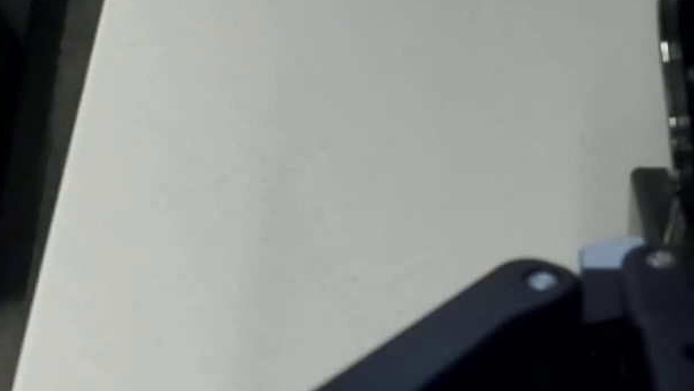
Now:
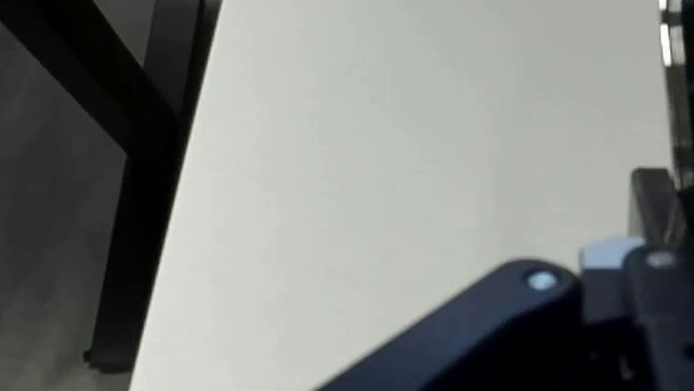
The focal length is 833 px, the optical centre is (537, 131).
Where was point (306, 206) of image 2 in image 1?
[232, 94]
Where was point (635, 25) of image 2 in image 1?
out of view
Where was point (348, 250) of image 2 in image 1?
[279, 142]
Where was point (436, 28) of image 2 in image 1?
out of view
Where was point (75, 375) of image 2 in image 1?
out of view
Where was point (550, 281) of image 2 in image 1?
on the gripper
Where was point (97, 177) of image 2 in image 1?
out of view
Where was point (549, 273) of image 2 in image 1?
on the gripper
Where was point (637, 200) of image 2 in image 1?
on the gripper
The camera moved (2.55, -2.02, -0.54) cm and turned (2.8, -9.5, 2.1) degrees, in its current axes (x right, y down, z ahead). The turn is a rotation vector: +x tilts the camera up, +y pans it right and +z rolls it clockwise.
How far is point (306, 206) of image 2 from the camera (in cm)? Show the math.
Same point in image 1: (232, 94)
Lens distortion: small
Without the rotation = (232, 94) rotated by (-2.8, 9.5, -2.1) degrees = (381, 144)
Parallax in x = 381 - 306 = 75 px
Pixels from centre = 381 - 537 = -156 px
Depth = (focal length * move right - pixels from centre * move ahead) / parallax = (833 * 2.55 - (-156) * (-0.54)) / 75 = (2124.15 - 84.24) / 75 = 2039.91 / 75 = 27.2 cm
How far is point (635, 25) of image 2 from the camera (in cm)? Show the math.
Same point in image 1: out of view, so can't triangulate
Depth ≈ 31.5 cm
